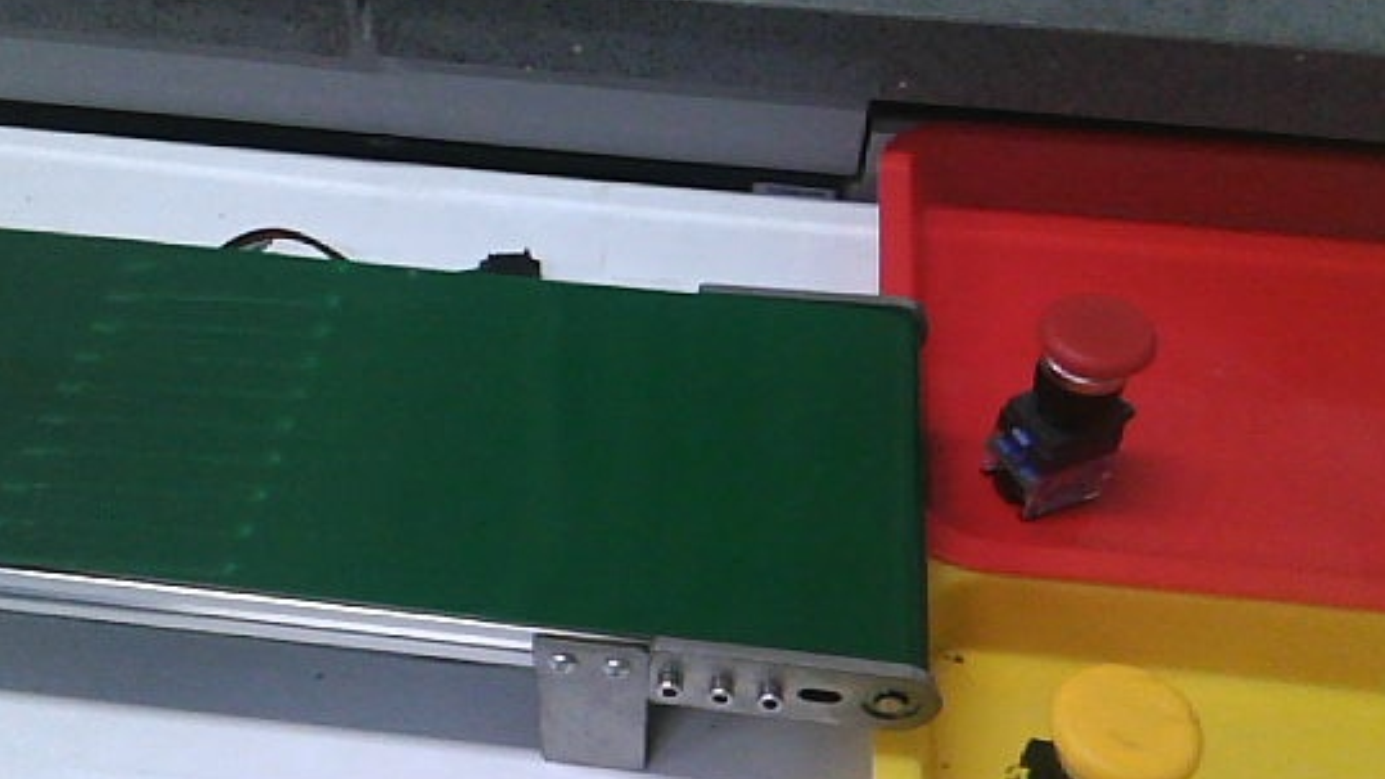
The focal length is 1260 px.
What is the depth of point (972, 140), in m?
0.55
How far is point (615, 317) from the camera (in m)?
0.43
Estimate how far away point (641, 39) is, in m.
0.53
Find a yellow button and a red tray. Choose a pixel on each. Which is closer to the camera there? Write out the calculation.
Yellow button: at (1126, 731), depth ≈ 32.6 cm
Red tray: at (1273, 469), depth ≈ 47.8 cm
Compare the depths: 32.6 < 47.8
Closer: yellow button
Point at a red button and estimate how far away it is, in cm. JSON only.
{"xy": [1098, 338], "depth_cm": 41.4}
